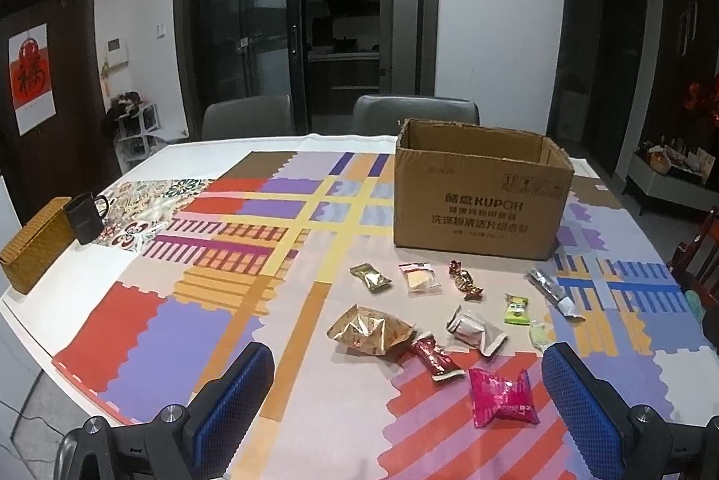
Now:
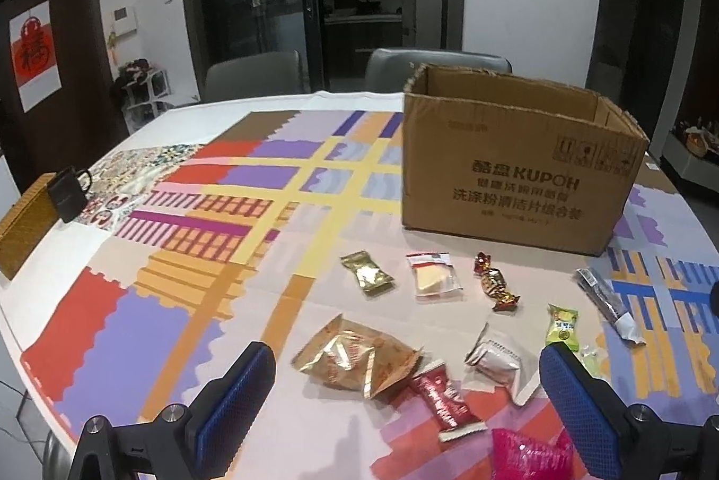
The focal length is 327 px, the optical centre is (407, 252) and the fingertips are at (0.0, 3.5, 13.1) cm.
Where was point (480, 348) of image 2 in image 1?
[456, 319]
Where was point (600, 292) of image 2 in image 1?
[546, 285]
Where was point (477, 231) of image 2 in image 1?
[450, 247]
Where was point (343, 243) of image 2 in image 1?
[350, 259]
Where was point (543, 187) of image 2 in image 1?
[496, 210]
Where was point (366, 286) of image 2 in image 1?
[371, 287]
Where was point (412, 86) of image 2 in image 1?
[400, 141]
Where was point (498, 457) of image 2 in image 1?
[475, 389]
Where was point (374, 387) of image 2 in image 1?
[386, 345]
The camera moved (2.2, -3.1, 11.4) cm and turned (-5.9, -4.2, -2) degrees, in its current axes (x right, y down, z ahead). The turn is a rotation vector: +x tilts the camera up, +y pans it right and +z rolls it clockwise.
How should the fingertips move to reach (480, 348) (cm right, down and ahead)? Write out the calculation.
Match in image 1: (456, 319)
Lens distortion: small
With the camera's turn undone = (456, 319) rotated by (5.9, 4.2, 2) degrees = (478, 287)
Parallax in y = 287 - 348 = -61 px
Pixels from centre = 287 - 252 = 35 px
Depth = (focal length * move down - pixels from centre * move ahead) / parallax = (327 * (-3.1) - 35 * 11.4) / (-61) = (-1013.7 - 399) / (-61) = -1412.7 / (-61) = 23.2 cm
Right of the camera ~ 5.4 cm
Down from the camera ~ 7.1 cm
Offset = (right, down, depth) - fingertips = (5.4, 7.1, 23.2) - (0.0, 3.5, 13.1) = (5.4, 3.6, 10.1) cm
If I closed now, would that point be between the fingertips? no
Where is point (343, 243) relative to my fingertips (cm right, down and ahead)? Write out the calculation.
Match in image 1: (350, 259)
Lens distortion: small
With the camera's turn undone = (350, 259) rotated by (5.9, 4.2, 2) degrees = (375, 224)
Parallax in x = 375 - 343 = 32 px
Pixels from centre = 375 - 407 = -32 px
Depth = (focal length * move right - pixels from centre * move ahead) / parallax = (327 * 2.2 - (-32) * 11.4) / 32 = (719.4 - (-364.8)) / 32 = 1084.2 / 32 = 33.9 cm
Right of the camera = (x - centre x) * depth / focal length = (343 - 407) * 33.9 / 327 = -6.6 cm
Down from the camera = (y - centre y) * depth / focal length = (243 - 252) * 33.9 / 327 = -0.9 cm
Offset = (right, down, depth) - fingertips = (-6.6, -0.9, 33.9) - (0.0, 3.5, 13.1) = (-6.6, -4.4, 20.8) cm
If I closed now, would that point be between the fingertips? no
